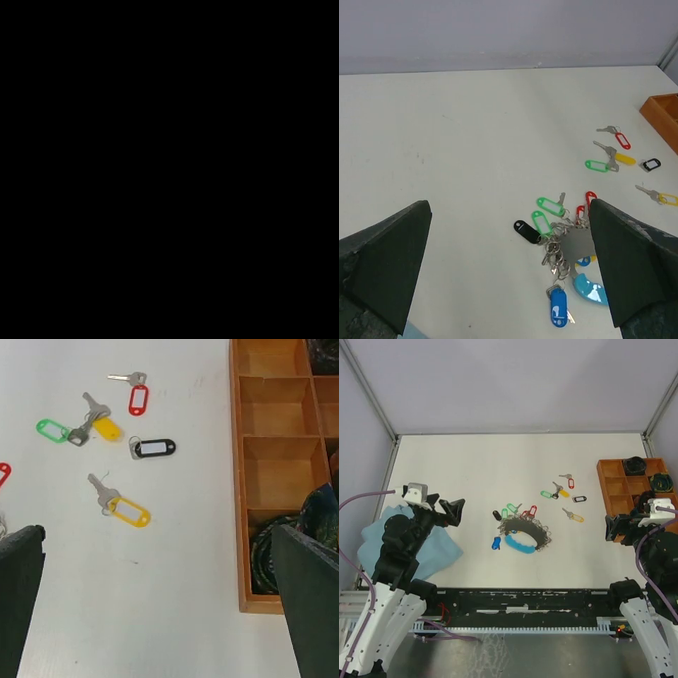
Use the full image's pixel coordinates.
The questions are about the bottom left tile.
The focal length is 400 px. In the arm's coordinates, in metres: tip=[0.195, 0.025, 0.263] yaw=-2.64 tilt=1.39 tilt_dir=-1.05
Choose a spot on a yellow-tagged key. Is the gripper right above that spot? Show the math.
Yellow-tagged key: at (126, 511)
Going straight down, the gripper lands at: (181, 635)
Error right in the image ≈ -0.057 m
Error up in the image ≈ 0.129 m
Image right, in the arm's axes = (cos(yaw), sin(yaw)) = (cos(-2.64), sin(-2.64)) = (-0.877, -0.481)
Image up, in the arm's axes = (-sin(yaw), cos(yaw)) = (0.481, -0.877)
Move = error right × image right + error up × image up = -0.057 × (-0.877, -0.481) + 0.129 × (0.481, -0.877) = (0.112, -0.086) m
Target = tip + move = (0.195, 0.025) + (0.112, -0.086) = (0.307, -0.061) m
Length of the move = √(0.112² + (-0.086)²) = 0.141 m
Lined up (within 0.02 m)? 0.141 ≥ 0.02, so no
